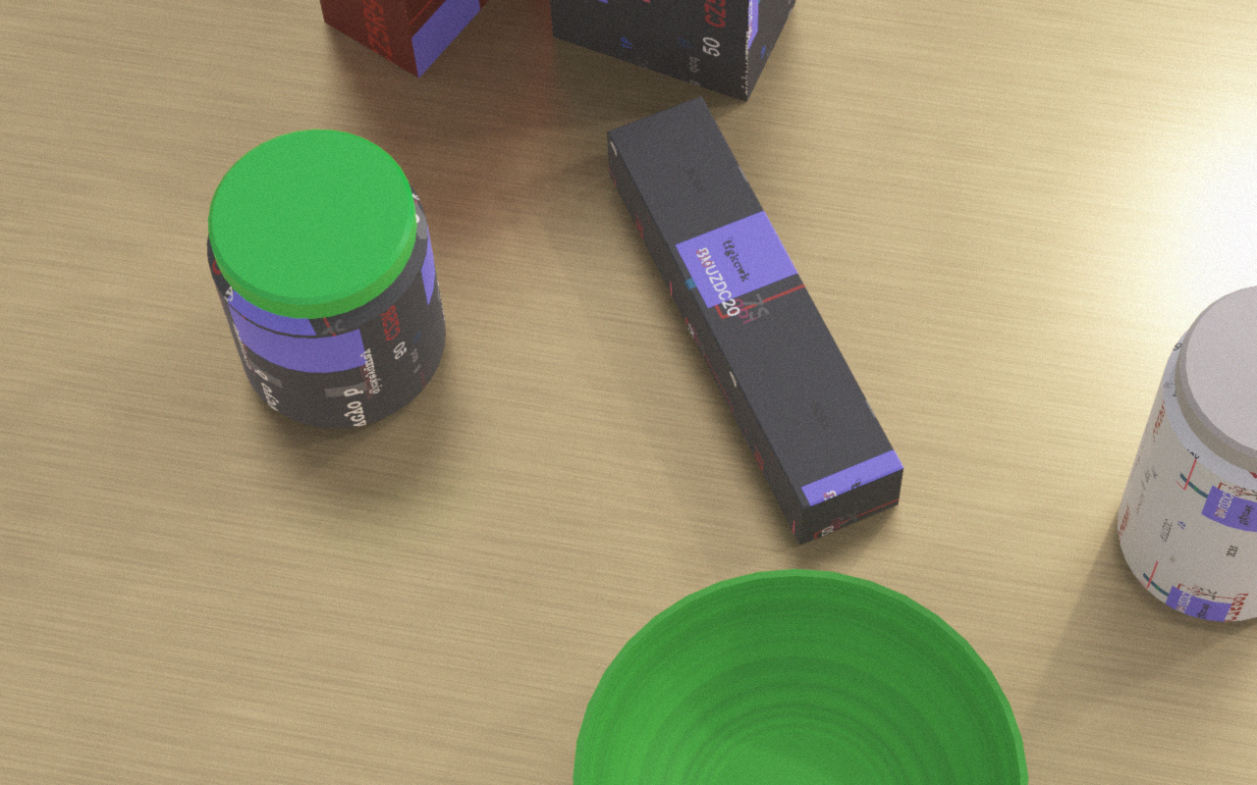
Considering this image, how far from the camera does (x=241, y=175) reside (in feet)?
3.348

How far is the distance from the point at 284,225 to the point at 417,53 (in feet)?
0.573

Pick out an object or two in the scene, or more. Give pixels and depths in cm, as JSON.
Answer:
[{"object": "jar", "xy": [326, 278], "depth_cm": 99.7}]

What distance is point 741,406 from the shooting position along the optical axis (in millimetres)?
1059

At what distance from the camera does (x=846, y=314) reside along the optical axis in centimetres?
110.5

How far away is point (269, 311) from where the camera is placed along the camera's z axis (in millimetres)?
1005

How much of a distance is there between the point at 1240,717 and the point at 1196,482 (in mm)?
126

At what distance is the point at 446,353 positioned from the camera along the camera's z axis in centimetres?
110.2

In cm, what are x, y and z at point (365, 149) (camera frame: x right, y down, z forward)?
(-10.6, -9.8, 102.4)

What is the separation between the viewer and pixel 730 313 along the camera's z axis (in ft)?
3.496

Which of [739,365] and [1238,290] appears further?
[739,365]

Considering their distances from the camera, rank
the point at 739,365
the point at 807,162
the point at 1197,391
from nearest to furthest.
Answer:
the point at 1197,391 < the point at 739,365 < the point at 807,162

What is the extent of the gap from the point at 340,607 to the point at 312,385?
9.2cm

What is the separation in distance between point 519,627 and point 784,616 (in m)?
0.112

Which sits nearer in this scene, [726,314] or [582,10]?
[726,314]

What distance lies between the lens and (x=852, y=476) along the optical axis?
3.375 feet

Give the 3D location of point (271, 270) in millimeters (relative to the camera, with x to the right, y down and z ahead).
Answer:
(-140, -48, 999)

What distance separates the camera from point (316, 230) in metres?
1.007
